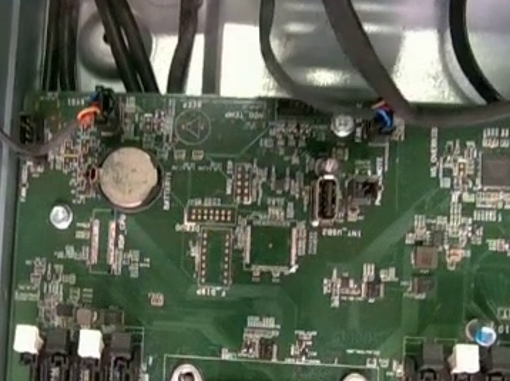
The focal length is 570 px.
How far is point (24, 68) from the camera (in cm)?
19.8
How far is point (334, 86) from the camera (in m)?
0.203
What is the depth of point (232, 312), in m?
0.189
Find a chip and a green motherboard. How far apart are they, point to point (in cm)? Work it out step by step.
Chip: pixel (496, 167), depth ≈ 18.6 cm
Green motherboard: pixel (272, 246), depth ≈ 18.9 cm
Offset across the image ≈ 7.8 cm
Depth offset = 18.9 - 18.6 = 0.3 cm
Distance = √(offset across the image² + depth offset²) = √(7.8² + 0.3²) = 7.8 cm
